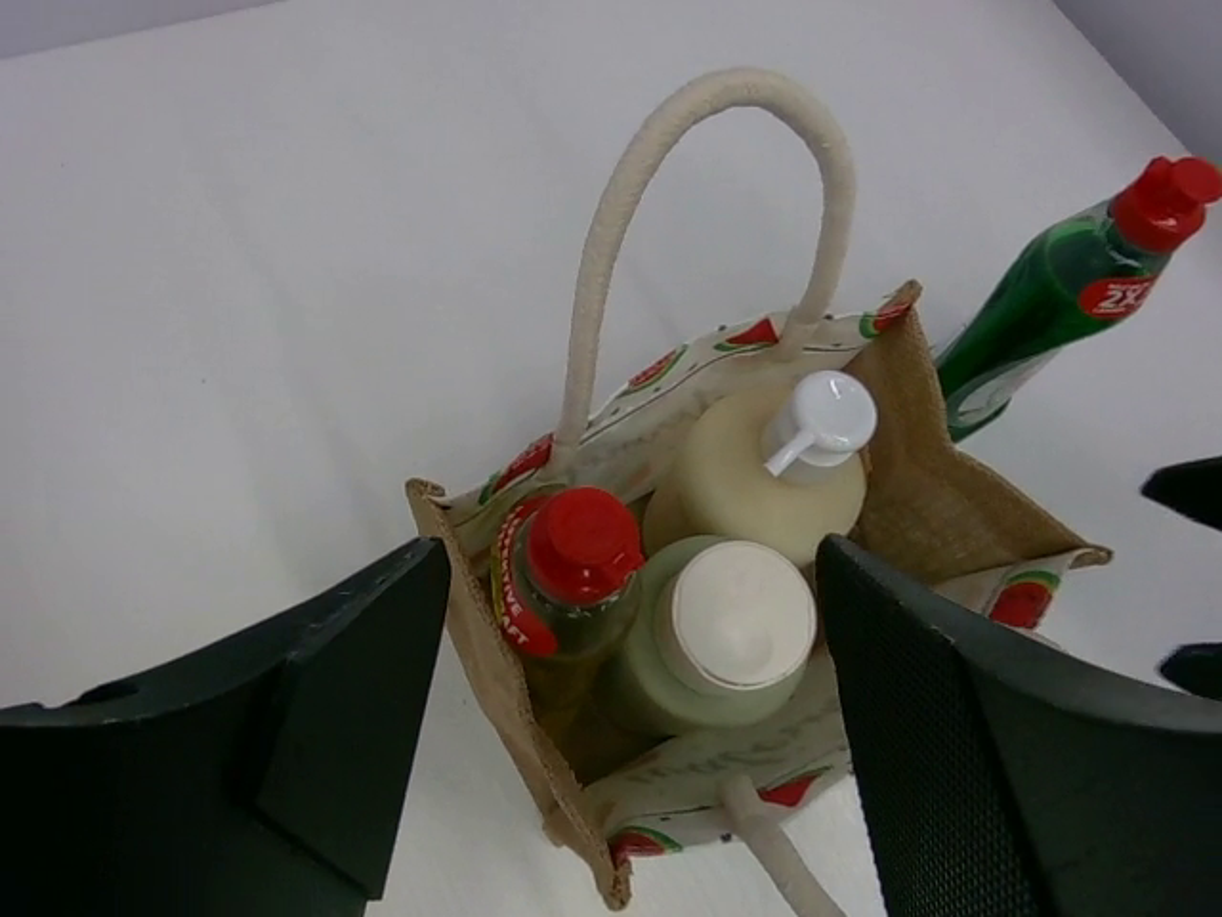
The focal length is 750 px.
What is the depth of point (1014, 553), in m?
0.287
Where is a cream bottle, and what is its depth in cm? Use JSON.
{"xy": [774, 495], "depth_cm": 28.5}
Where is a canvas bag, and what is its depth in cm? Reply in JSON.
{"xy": [944, 520], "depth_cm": 31.0}
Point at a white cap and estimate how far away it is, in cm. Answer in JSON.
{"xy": [736, 625], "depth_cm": 23.6}
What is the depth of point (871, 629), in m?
0.114
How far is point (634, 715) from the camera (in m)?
0.297
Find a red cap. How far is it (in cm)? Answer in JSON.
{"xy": [583, 545], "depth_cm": 18.7}
